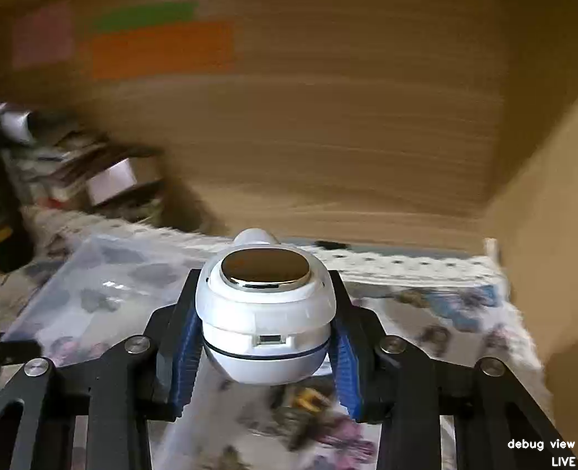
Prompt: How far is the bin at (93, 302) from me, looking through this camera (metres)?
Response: ~0.315 m

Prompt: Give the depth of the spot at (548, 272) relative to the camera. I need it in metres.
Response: ~0.233 m

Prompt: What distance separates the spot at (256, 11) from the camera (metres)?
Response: ~0.305 m

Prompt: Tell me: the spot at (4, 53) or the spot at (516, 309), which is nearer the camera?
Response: The spot at (516, 309)

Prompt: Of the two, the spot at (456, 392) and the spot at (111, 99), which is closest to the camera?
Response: The spot at (456, 392)

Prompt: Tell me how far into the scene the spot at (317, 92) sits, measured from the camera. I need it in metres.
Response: ~0.351 m

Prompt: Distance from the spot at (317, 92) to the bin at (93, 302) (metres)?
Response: ~0.331 m

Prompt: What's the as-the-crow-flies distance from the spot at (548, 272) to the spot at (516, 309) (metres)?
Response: ~0.046 m

